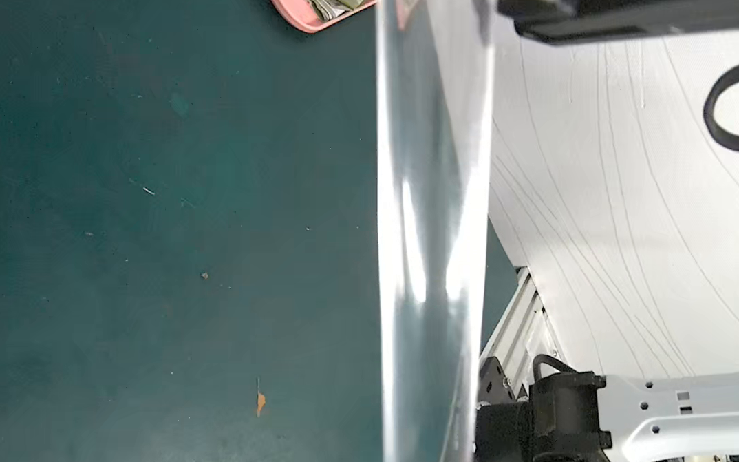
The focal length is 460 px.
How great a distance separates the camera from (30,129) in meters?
0.26

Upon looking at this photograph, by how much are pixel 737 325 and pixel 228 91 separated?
0.67m

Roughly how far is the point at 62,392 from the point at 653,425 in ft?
1.33

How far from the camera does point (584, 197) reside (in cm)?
61.1

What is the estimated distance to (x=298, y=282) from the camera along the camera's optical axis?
362 mm

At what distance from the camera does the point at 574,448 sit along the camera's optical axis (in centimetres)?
37.4

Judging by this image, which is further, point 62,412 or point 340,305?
point 340,305

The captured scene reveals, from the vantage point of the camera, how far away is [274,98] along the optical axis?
0.40m

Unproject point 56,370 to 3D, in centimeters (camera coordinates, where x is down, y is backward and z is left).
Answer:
(6.4, -23.9, 14.9)

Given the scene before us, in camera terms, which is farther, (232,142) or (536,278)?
(536,278)

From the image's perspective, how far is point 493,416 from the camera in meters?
0.44

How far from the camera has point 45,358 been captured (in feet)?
0.78

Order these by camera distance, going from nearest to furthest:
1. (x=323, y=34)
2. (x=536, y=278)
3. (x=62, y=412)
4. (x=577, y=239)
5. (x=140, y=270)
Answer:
(x=62, y=412)
(x=140, y=270)
(x=323, y=34)
(x=577, y=239)
(x=536, y=278)

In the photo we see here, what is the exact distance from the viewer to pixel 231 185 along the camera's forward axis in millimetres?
343

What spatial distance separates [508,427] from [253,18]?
0.41m

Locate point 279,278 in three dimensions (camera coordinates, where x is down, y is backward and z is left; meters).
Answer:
(0.033, -0.350, 0.065)

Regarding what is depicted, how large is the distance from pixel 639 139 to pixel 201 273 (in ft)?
1.72

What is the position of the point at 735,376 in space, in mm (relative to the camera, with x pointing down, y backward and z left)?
(109, -335, -293)

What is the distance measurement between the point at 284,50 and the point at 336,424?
29.8cm

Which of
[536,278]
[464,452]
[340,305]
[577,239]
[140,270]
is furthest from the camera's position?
[536,278]

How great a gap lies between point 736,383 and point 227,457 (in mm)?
378

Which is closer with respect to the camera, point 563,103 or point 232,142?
point 232,142

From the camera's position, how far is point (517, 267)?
2.300 ft
